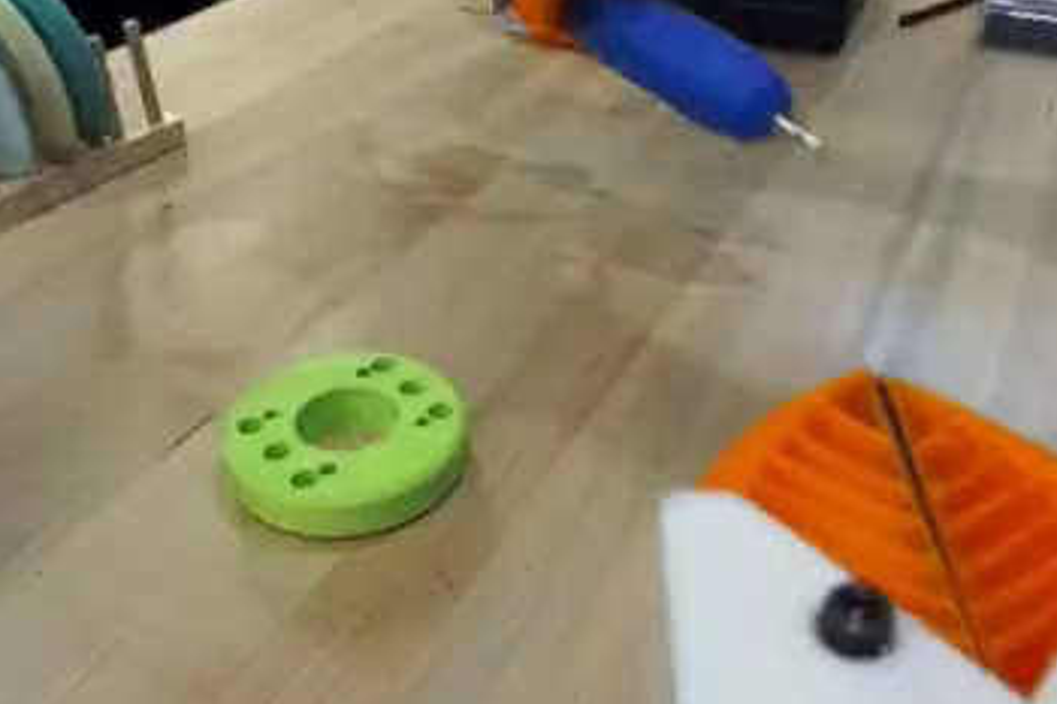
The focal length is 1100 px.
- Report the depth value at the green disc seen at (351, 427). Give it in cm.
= 42.6
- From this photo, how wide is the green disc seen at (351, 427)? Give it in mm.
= 85
